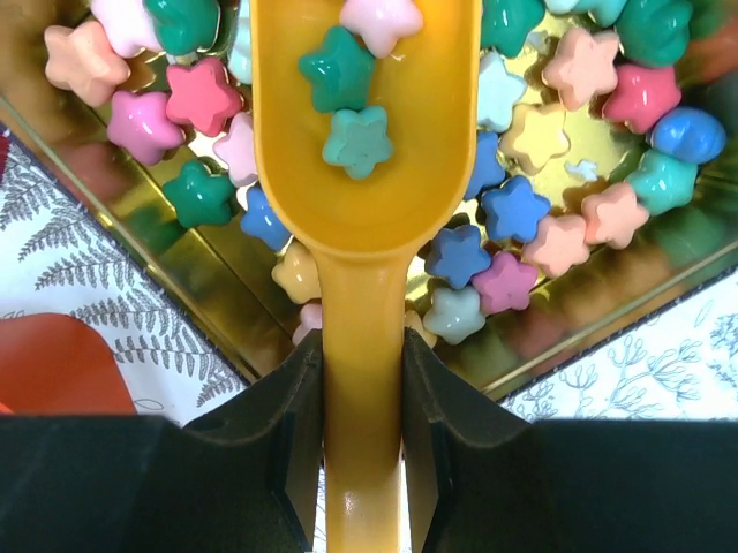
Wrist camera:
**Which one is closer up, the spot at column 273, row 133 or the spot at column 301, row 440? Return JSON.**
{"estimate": "spot at column 301, row 440"}

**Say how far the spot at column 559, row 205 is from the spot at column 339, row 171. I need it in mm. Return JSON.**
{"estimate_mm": 88}

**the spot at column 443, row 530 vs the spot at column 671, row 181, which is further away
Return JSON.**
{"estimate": "spot at column 671, row 181"}

